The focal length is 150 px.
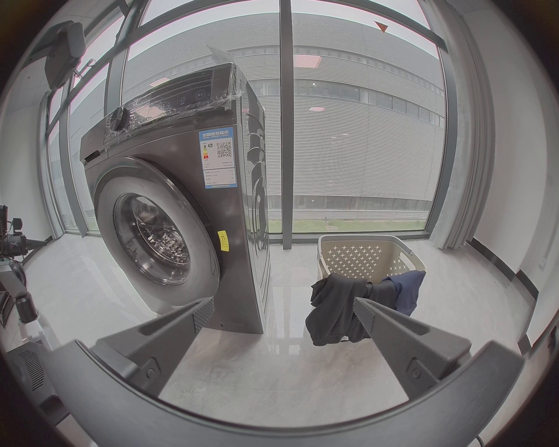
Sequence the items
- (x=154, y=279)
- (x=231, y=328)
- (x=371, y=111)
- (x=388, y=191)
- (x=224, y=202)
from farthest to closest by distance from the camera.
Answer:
(x=388, y=191) > (x=371, y=111) > (x=231, y=328) > (x=154, y=279) > (x=224, y=202)

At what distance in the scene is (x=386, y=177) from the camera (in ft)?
3.362

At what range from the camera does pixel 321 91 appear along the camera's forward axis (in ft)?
2.555

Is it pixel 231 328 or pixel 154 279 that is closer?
pixel 154 279

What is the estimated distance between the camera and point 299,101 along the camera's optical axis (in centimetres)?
81.6

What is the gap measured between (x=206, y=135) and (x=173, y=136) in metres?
0.073

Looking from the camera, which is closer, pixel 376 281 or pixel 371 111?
pixel 376 281

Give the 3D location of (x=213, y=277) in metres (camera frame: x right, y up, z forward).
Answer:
(-0.156, -0.127, 0.329)

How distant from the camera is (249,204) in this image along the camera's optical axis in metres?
0.332

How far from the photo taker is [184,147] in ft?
0.791

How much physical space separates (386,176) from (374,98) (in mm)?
597

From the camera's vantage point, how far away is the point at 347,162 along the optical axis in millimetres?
989

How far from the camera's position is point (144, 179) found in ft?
0.793

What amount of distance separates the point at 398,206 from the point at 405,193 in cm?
13.1

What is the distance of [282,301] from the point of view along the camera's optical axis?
71.3 centimetres

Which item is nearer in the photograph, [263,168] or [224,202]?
[224,202]

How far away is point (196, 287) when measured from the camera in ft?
1.199

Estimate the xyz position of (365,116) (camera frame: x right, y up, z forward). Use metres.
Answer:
(0.594, 0.749, 0.836)

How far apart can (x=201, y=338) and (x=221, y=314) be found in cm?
21.1

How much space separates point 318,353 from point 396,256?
51.5 cm

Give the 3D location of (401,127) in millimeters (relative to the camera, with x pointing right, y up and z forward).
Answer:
(935, 735, 845)

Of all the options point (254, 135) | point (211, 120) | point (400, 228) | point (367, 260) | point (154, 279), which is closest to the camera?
point (211, 120)

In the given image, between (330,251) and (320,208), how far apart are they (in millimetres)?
583
